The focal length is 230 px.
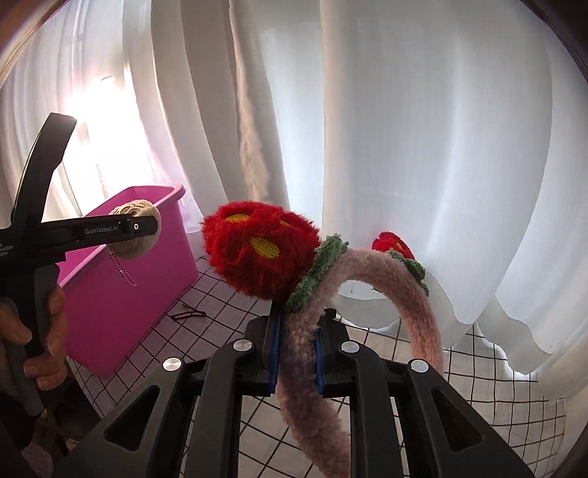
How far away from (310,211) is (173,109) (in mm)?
275

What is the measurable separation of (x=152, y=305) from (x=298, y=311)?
13.78 inches

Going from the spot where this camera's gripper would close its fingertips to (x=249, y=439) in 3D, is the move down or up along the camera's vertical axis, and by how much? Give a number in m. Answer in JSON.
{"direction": "down", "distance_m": 0.193}

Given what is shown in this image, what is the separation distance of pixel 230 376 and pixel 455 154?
0.28m

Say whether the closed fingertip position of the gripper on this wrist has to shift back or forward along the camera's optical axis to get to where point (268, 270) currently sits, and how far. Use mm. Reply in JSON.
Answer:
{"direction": "back", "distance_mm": 33}

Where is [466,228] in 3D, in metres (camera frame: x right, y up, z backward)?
(0.198, 0.025, -0.206)

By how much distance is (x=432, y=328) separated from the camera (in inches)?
4.34

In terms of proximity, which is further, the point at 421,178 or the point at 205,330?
the point at 205,330

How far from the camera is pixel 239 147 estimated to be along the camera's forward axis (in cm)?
26.5

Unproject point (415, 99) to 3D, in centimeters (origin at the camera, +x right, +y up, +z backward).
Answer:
(12.4, 15.5, -17.1)

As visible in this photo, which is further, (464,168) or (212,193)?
(212,193)

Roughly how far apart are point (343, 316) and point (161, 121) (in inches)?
17.83

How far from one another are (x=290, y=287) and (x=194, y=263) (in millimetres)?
371

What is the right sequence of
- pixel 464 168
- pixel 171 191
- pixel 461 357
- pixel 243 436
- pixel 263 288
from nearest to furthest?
pixel 263 288 < pixel 464 168 < pixel 243 436 < pixel 461 357 < pixel 171 191

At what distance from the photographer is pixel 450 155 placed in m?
0.19

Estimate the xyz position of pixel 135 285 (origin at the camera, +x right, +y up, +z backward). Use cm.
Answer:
(-25.2, -5.6, -28.6)

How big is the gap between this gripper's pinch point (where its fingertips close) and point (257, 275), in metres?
0.04

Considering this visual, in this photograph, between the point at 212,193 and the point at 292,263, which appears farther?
the point at 212,193

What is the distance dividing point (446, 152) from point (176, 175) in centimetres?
43.3

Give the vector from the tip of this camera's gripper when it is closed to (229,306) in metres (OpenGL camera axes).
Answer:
(-0.116, -0.060, -0.239)

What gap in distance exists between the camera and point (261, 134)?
221 mm

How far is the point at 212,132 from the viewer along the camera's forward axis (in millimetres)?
283

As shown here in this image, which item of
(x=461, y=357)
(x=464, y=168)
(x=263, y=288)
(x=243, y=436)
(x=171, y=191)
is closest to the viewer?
(x=263, y=288)

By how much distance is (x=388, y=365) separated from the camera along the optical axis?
2.75 inches

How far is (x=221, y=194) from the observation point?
359 millimetres

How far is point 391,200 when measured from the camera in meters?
0.23

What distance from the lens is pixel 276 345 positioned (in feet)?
0.26
